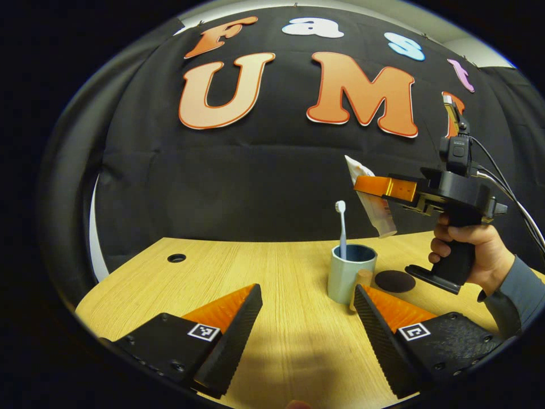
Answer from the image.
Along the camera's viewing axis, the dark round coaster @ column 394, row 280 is 301 millimetres out.
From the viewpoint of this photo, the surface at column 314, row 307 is 266 millimetres away.
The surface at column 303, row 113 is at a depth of 435 millimetres.
